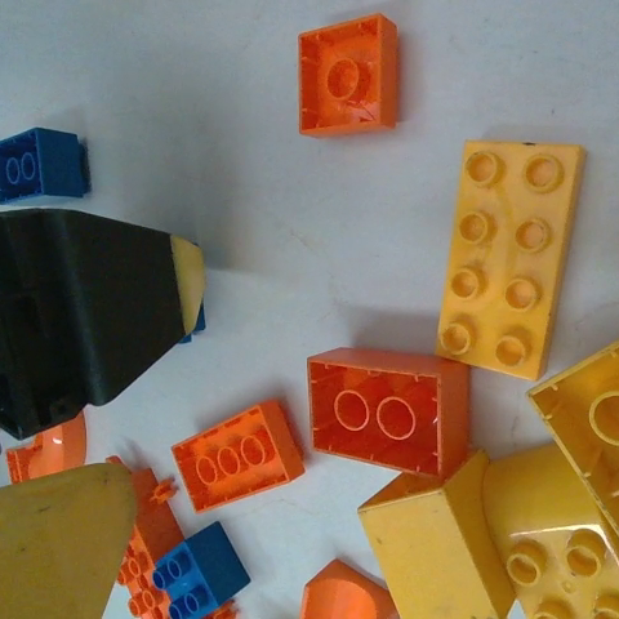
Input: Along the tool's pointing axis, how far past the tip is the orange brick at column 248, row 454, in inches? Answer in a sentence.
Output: Measured along the approach axis, the fingertips are short of the orange brick at column 248, row 454 by 3.4 in.
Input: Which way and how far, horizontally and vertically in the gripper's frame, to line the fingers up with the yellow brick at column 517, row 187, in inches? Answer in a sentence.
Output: In the gripper frame, pointing the fingers straight at the yellow brick at column 517, row 187 calls for a shift of 1.4 in to the right and 1.6 in up.
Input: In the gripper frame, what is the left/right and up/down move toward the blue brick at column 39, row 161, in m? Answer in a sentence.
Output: To line the gripper up with the blue brick at column 39, row 161 in its own frame, it should move 0.163 m to the left and 0.028 m up.
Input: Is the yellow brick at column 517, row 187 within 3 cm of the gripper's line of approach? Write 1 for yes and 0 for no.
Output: 0
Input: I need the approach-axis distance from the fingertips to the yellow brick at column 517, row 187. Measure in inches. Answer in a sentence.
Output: Projected onto the approach axis, the distance from the fingertips to the yellow brick at column 517, row 187 comes to 2.7 in.
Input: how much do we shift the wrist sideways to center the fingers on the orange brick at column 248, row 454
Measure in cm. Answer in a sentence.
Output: Lining my fingers up with the orange brick at column 248, row 454 takes a sideways move of 5.4 cm to the left.
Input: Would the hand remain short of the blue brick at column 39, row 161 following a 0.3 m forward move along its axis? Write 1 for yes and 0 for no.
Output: 0
